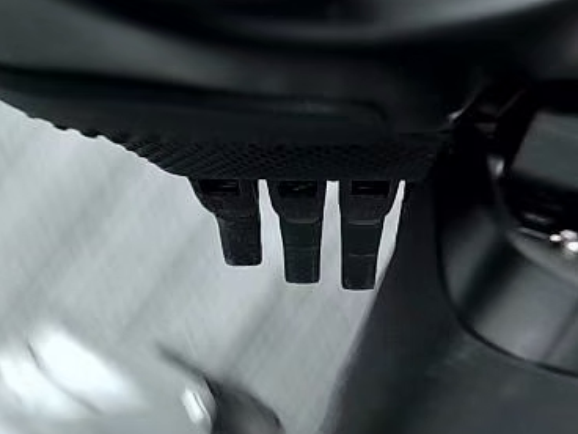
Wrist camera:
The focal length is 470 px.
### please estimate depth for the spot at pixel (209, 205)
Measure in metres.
0.134 metres.

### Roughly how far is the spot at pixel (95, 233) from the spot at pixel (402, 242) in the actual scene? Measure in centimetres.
51.6 centimetres.

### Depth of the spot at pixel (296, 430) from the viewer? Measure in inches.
20.9 inches.

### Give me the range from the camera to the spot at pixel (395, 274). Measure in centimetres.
10.5 centimetres.

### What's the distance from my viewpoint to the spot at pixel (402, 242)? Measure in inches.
4.0 inches.

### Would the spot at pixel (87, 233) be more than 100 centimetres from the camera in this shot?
No.

